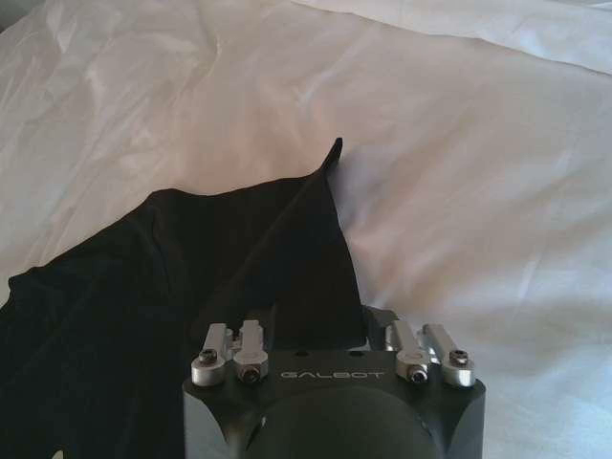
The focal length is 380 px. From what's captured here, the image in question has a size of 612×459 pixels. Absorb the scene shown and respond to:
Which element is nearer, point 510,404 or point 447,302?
point 510,404

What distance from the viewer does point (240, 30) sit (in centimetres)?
46.0

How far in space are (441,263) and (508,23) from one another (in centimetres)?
16.2

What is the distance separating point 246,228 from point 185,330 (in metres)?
0.088

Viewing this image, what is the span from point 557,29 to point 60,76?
0.737m

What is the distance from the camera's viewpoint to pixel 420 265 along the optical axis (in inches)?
8.47

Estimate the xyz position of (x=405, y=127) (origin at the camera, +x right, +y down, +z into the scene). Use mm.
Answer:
(74, -75, 267)

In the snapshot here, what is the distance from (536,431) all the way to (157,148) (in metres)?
0.402

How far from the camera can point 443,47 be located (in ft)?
0.919

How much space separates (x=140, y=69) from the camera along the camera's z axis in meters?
0.538

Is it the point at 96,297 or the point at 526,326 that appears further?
the point at 96,297

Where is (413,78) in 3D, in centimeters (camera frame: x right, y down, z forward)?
(8.5, -11.7, 28.4)

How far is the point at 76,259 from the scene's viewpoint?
1.217 ft

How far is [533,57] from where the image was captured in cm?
23.7

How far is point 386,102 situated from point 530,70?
0.095 metres

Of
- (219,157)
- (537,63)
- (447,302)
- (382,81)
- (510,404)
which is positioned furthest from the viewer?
(219,157)

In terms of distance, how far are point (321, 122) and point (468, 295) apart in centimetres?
18.2

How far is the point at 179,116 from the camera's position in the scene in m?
0.417

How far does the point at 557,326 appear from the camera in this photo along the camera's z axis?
0.171 metres

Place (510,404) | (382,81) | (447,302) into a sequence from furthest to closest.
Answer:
(382,81) → (447,302) → (510,404)

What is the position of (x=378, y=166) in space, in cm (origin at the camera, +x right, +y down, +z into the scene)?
(5.3, -4.6, 26.3)

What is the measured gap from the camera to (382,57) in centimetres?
31.2
